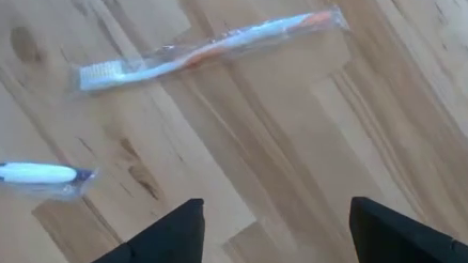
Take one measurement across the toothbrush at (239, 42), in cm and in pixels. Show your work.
Actual size ~ 19.9 cm
Endpoints: (79, 82), (342, 17)
Size in pixels = sqrt((342 - 79)**2 + (82 - 17)**2) = 271 px
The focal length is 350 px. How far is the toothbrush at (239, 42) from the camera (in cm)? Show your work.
Distance = focal length * actual size / size in pixels = 350 * 19.9 / 271 = 25.7 cm
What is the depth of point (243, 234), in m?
0.257
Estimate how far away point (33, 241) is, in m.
0.253
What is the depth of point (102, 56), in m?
0.253
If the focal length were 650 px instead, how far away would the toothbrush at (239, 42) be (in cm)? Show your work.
Distance = focal length * actual size / size in pixels = 650 * 19.9 / 271 = 47.7 cm
